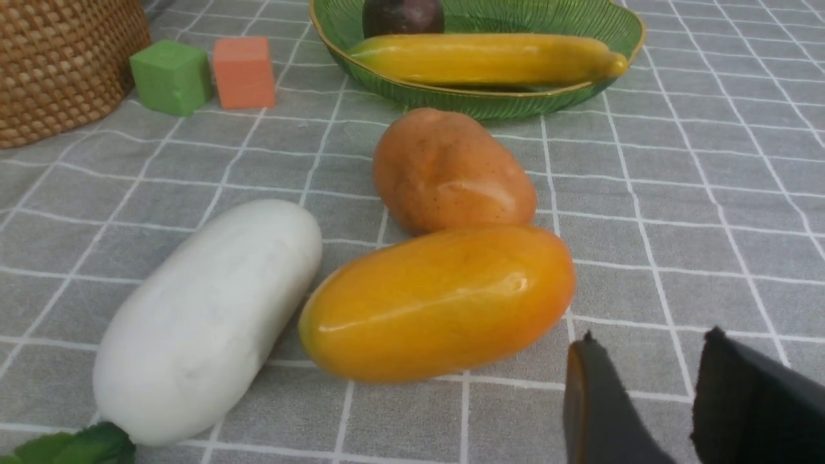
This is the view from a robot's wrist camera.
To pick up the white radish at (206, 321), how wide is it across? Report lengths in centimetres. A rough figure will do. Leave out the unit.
6
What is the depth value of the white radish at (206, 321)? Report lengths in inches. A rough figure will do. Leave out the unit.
8
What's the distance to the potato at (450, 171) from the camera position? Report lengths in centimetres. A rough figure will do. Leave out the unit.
27
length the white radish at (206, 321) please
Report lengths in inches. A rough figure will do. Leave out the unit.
5
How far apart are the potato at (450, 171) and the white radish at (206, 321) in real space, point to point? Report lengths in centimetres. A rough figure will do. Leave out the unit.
13
